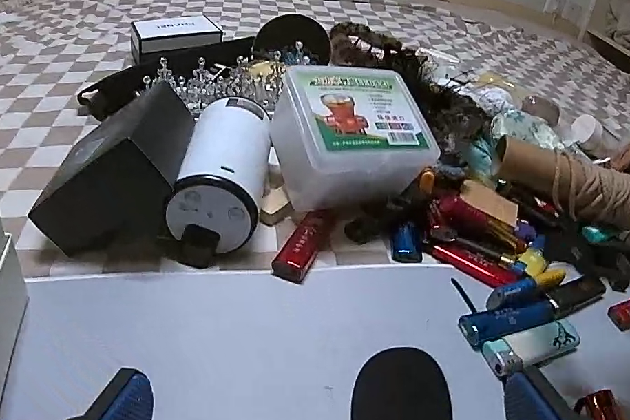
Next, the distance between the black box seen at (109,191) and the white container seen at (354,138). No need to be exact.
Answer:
roughly 16 cm
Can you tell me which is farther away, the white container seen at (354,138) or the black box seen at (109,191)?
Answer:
The white container sits farther back.
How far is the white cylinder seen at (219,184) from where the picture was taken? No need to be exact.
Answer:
Roughly 24 cm from the viewpoint.
